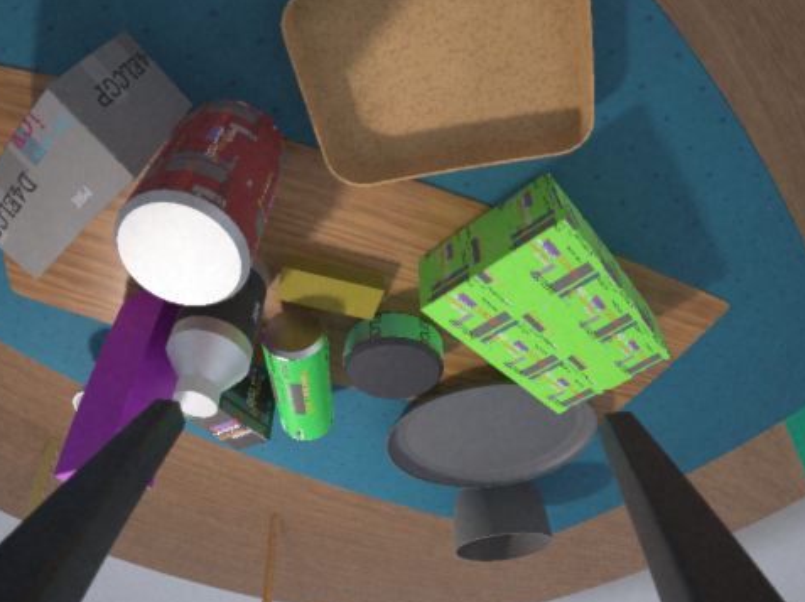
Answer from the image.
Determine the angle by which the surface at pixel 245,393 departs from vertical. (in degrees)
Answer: About 0°
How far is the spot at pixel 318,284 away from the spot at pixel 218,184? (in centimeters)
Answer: About 16 centimeters
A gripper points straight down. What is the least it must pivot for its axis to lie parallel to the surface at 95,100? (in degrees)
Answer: About 0°
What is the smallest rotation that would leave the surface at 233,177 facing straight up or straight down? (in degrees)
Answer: About 90°
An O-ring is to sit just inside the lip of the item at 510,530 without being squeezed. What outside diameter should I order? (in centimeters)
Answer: About 13 centimeters
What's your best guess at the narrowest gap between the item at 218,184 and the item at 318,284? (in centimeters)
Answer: About 6 centimeters
